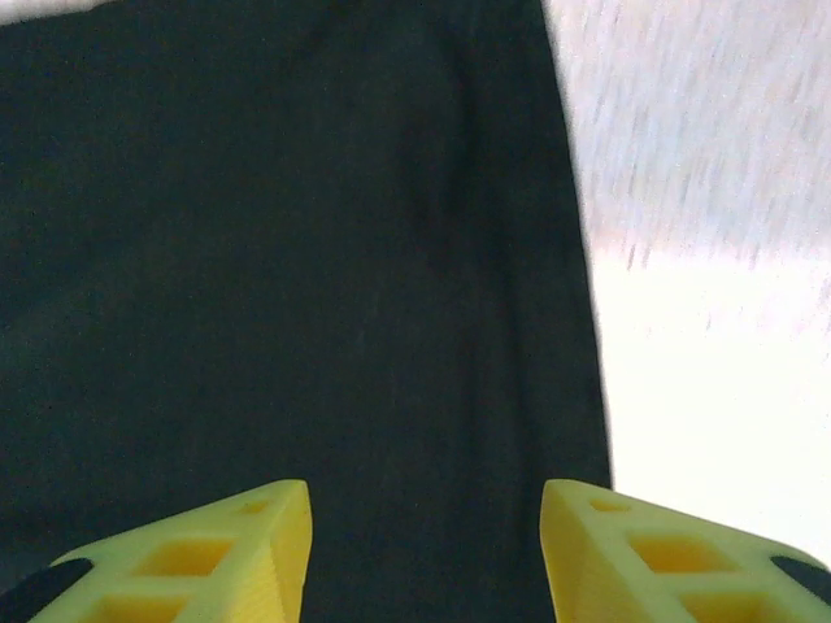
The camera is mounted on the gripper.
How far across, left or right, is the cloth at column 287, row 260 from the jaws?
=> left: 6.7 centimetres
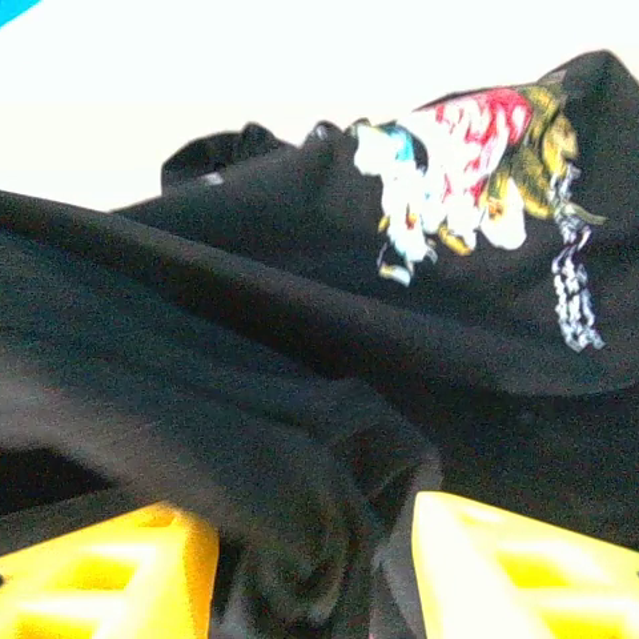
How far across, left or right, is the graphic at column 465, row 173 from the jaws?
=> right: 8.0 centimetres
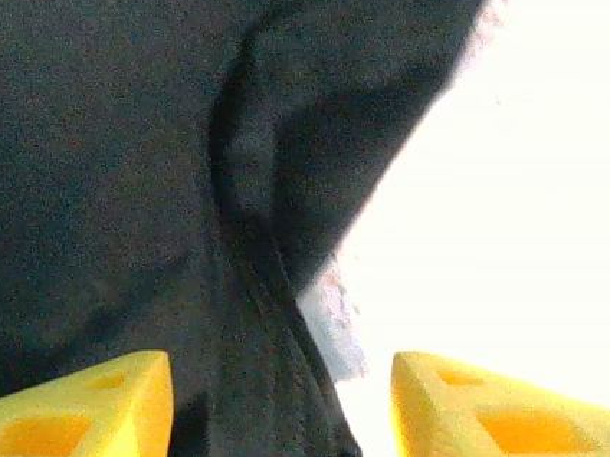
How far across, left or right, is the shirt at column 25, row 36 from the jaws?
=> left: 7.7 centimetres
